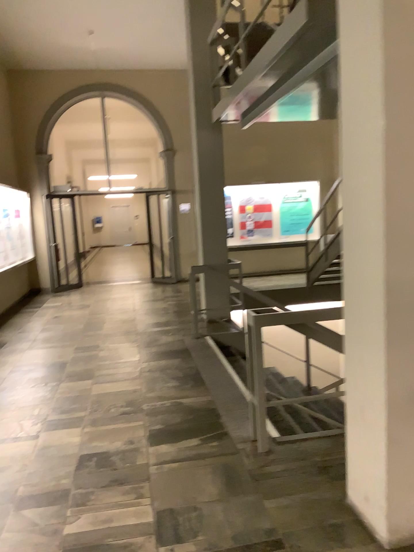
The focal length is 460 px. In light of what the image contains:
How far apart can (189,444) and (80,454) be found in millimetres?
724

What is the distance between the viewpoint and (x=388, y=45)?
1.85m

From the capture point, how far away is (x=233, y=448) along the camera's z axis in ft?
9.83

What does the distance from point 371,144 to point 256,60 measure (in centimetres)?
221

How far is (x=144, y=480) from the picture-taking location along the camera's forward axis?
2.68 metres

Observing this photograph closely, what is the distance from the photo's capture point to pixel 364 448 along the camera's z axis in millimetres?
2156

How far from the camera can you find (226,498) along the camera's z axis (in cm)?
248

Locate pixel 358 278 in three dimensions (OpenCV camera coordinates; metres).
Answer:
(0.69, 0.04, 2.08)

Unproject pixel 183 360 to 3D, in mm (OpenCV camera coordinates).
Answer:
(-241, 951, 4836)

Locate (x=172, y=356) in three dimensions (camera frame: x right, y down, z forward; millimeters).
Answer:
(-365, 934, 4988)

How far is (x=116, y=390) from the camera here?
13.5 feet

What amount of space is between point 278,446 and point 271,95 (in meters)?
3.03

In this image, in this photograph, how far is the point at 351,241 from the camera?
207cm

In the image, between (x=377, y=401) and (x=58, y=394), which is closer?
(x=377, y=401)

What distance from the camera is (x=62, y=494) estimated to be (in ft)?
8.50

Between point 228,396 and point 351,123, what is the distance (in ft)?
8.39

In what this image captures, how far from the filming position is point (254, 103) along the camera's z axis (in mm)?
4719

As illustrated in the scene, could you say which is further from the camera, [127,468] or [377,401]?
[127,468]

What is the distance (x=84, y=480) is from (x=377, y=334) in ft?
6.18

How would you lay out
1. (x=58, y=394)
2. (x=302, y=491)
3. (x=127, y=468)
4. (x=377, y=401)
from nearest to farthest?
1. (x=377, y=401)
2. (x=302, y=491)
3. (x=127, y=468)
4. (x=58, y=394)

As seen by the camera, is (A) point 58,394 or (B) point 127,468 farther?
(A) point 58,394

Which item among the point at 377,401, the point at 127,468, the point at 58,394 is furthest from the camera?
the point at 58,394

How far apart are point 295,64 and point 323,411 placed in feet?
9.03
